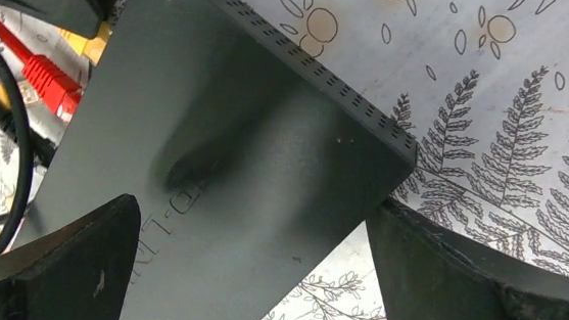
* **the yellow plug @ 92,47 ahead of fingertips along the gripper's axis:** 0.05m
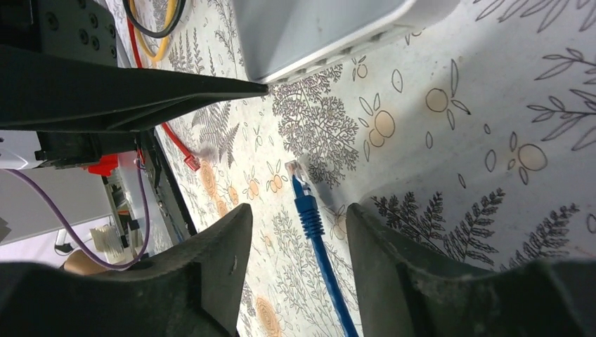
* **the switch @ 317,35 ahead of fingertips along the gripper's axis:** 0.03m
